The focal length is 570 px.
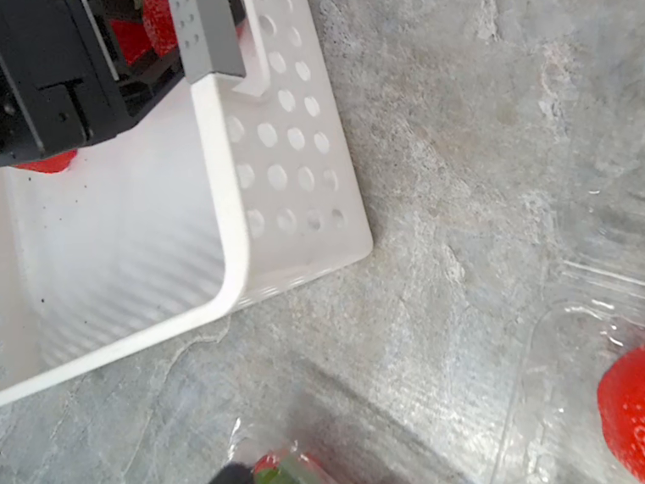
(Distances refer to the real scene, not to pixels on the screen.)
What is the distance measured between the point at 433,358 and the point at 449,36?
4.78 inches

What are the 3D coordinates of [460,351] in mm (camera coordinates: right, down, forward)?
(55, 40, 224)

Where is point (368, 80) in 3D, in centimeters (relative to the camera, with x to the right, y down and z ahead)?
(2.0, -6.6, 24.4)

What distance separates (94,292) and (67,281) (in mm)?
28

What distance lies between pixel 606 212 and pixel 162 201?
0.771ft

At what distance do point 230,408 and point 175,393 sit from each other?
0.134 ft

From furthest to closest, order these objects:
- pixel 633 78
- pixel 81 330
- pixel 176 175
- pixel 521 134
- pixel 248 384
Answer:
pixel 81 330 → pixel 176 175 → pixel 248 384 → pixel 521 134 → pixel 633 78

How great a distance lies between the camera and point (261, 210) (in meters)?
0.192

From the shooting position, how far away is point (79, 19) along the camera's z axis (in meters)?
0.210

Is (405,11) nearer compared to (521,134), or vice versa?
(521,134)

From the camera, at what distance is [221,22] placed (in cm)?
18.8

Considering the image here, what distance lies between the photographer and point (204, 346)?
321 mm

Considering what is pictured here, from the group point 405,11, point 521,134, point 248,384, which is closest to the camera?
point 521,134

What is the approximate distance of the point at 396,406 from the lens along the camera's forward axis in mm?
246

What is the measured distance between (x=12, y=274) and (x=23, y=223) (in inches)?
1.19

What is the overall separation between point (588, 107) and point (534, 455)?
12.1 cm

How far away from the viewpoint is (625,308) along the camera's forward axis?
0.592 ft

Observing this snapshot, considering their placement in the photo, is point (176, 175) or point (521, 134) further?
point (176, 175)

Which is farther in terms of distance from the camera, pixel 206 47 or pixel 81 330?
pixel 81 330

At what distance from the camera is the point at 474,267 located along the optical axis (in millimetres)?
217

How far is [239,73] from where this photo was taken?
0.188 m

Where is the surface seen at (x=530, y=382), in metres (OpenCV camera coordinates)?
(0.077, 0.049, 0.206)

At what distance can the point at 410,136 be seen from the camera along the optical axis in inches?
9.13
